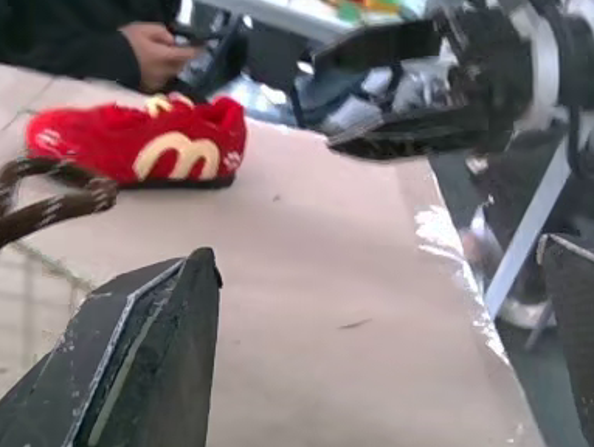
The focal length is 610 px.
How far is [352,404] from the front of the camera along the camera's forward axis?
33.8 cm

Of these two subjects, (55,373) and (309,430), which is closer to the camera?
(55,373)

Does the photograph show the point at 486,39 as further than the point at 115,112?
No

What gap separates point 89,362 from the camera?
2.59 inches

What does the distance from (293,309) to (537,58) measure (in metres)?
0.208

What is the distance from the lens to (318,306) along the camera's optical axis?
1.337 feet

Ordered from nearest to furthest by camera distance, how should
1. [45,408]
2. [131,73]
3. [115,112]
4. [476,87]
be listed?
[45,408] < [476,87] < [115,112] < [131,73]

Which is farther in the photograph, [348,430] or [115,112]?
[115,112]

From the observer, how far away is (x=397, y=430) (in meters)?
0.328

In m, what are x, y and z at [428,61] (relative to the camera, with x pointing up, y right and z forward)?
(0.093, 0.076, 0.348)

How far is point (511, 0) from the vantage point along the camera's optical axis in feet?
1.012

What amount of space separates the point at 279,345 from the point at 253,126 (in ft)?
1.126

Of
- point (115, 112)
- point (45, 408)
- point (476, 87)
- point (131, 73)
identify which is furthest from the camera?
point (131, 73)

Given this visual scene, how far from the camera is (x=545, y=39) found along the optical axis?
0.307 meters

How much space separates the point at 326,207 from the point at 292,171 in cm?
6.2

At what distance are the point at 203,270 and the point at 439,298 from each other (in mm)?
380

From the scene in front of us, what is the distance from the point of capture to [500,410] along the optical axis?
35.8 centimetres

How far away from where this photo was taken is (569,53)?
312 millimetres

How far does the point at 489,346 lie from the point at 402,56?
200 millimetres

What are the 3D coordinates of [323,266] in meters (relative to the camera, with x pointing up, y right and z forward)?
(-0.031, 0.020, 0.451)

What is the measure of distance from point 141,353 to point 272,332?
310 mm

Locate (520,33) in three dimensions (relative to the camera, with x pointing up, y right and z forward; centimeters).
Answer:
(9.7, 11.4, 30.8)

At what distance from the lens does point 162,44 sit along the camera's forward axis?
85.7 centimetres
